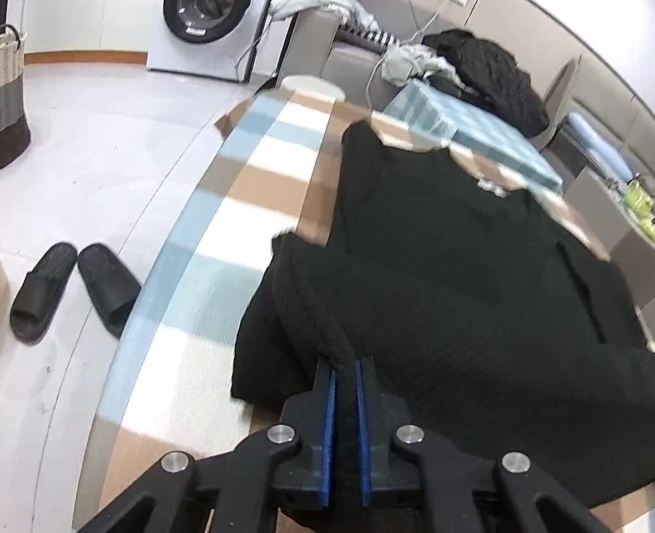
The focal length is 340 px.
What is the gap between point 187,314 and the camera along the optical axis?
221 mm

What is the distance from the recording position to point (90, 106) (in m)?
1.374

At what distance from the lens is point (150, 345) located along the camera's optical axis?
0.641 feet

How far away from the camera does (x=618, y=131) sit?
2.440 metres

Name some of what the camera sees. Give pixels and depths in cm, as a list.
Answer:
- checked tablecloth [243,240]: 28.6 cm

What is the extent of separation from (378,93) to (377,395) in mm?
1997

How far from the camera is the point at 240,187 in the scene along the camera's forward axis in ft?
1.093

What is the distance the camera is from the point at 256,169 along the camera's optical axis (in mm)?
363

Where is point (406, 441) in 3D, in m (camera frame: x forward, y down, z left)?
(0.071, 0.041, -0.018)

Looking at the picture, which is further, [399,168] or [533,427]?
[399,168]

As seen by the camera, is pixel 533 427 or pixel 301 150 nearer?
pixel 533 427

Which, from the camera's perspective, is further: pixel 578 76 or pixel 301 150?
pixel 578 76

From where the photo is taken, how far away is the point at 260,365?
0.176 metres

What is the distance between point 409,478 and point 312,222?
284 millimetres

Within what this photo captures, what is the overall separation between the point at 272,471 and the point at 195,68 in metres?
2.413

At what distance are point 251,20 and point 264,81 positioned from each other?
0.446 metres

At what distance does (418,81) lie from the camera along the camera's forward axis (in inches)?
63.80

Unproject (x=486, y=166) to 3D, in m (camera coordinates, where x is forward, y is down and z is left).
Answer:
(0.611, -0.204, -0.317)
